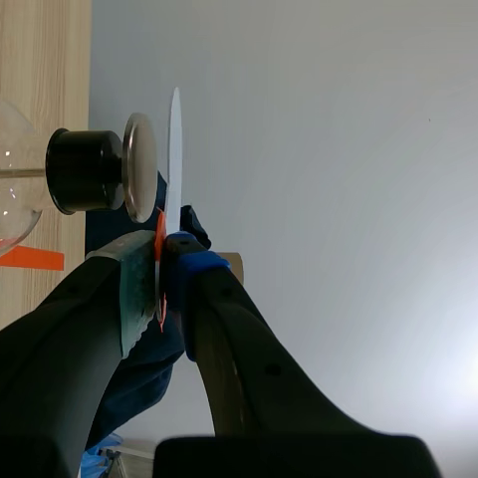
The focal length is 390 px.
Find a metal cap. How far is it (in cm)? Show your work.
Position in the image: (139, 144)
Opposite edges: (139, 114), (139, 222)
Apparent size = 222 - 114 = 108 px
Actual size ≈ 4.7 cm
Depth = focal length × actual size / apparent size = 390 × 4.7 / 108 = 17.0 cm
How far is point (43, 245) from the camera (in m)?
0.39
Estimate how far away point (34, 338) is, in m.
0.07
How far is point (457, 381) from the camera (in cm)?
145.7
